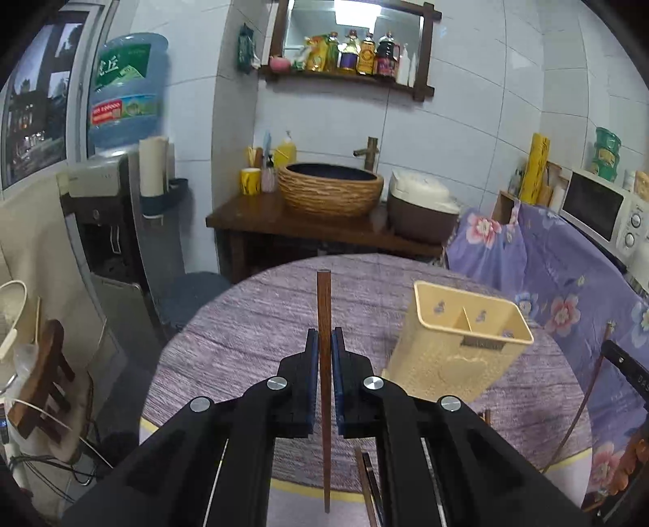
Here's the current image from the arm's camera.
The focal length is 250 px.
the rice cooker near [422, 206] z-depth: 65.6 centimetres.
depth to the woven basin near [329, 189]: 71.0 centimetres.
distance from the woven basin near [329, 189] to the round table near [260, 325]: 48.1 centimetres.
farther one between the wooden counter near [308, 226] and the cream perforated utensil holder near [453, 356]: The wooden counter.
